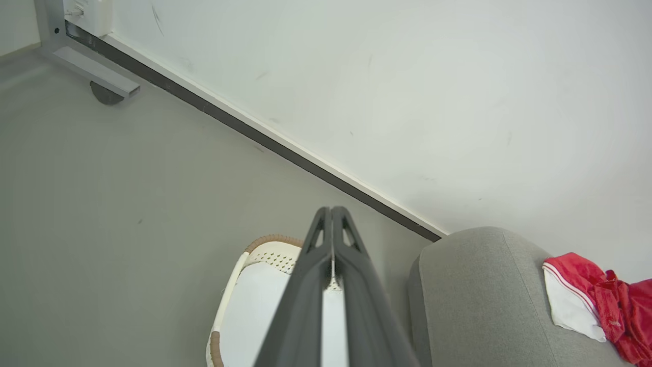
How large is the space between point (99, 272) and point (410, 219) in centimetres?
85.6

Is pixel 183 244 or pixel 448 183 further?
pixel 448 183

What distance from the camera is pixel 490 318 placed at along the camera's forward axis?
46.6cm

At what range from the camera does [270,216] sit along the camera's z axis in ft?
2.108

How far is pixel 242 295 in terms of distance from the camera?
1.404 ft

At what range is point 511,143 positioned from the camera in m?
0.665

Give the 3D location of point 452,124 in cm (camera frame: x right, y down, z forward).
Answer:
(33.1, -18.3, 65.3)

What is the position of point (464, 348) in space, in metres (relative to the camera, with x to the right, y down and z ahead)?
(0.269, 0.303, 0.475)

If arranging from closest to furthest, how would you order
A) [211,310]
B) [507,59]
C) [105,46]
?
[211,310]
[507,59]
[105,46]

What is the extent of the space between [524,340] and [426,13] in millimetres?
643

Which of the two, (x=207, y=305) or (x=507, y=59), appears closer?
(x=207, y=305)

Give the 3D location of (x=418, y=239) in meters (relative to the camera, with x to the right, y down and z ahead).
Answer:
(0.351, 0.174, 0.949)

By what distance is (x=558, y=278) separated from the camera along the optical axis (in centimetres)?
48.7

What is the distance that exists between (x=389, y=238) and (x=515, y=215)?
17.36 inches

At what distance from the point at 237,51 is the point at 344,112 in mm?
301

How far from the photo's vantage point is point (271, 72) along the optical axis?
62.0 cm

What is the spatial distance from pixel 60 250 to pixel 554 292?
0.881 metres

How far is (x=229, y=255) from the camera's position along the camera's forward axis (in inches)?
20.77

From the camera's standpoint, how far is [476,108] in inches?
24.23

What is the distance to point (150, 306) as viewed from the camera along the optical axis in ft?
1.328

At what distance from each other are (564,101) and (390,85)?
0.415m

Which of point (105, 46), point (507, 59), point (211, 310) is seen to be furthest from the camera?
point (105, 46)

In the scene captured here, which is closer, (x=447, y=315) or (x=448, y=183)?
(x=447, y=315)
